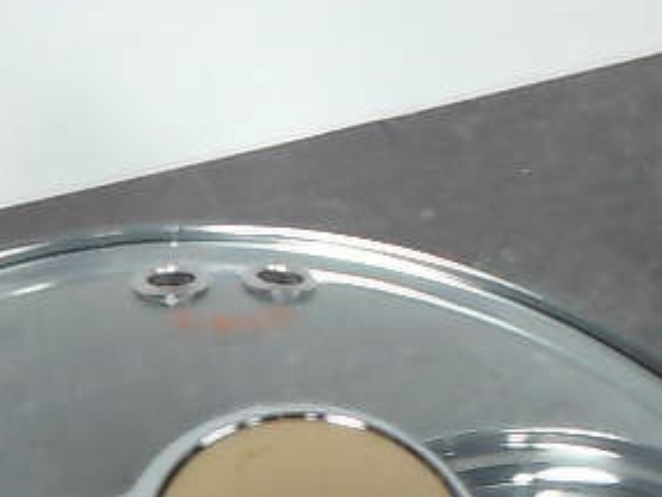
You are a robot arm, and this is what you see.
Q: Find the real distance, not the image one, between the surface at (x=391, y=15) and the surface at (x=495, y=156).
A: 0.135 meters
Q: Find the real distance, not the image one, between the surface at (x=200, y=114) and the surface at (x=108, y=249).
A: 0.611 meters
Q: Find the real distance, not the image one, between the surface at (x=526, y=170) and the surface at (x=87, y=382).
A: 0.661 meters
Q: What's the range from the camera to the surface at (x=108, y=249)?
A: 0.209 meters
